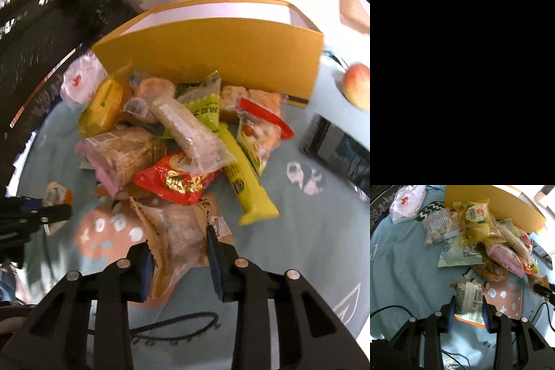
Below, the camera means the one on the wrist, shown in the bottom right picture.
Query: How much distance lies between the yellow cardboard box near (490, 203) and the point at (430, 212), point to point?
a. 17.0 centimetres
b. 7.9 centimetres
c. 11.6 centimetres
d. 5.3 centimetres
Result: a.
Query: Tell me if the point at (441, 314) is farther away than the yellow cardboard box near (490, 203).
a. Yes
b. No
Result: b.
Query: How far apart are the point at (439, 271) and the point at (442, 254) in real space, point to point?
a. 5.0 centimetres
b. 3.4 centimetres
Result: b.
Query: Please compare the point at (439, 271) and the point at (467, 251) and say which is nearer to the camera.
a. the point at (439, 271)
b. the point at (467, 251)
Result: b.
